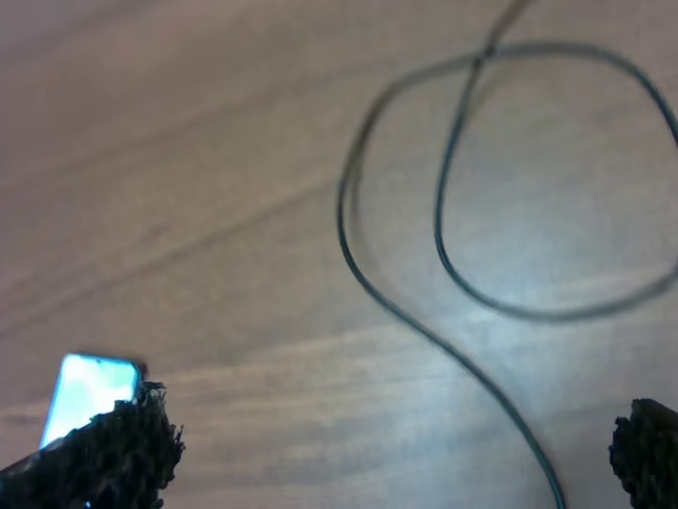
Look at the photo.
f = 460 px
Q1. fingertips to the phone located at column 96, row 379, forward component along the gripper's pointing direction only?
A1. Around 0.203 meters

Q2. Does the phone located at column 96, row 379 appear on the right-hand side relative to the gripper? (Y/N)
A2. N

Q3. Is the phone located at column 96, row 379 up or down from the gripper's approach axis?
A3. Down

